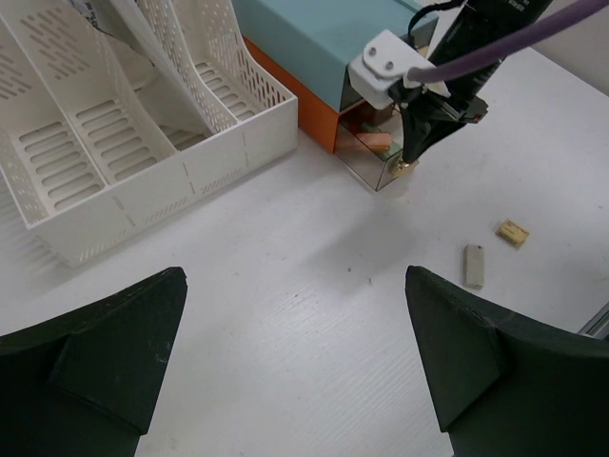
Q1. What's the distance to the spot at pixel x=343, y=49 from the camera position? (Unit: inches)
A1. It's about 16.3 in away.

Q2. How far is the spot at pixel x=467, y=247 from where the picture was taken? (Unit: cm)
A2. 45.1 cm, roughly.

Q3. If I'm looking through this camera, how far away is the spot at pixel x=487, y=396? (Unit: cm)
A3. It's about 8.3 cm away.

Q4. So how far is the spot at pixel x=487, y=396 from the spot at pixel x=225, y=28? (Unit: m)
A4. Estimated: 0.549 m.

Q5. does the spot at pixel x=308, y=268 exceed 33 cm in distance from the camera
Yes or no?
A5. Yes.

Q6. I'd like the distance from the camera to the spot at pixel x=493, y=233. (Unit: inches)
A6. The depth is 18.6 in.

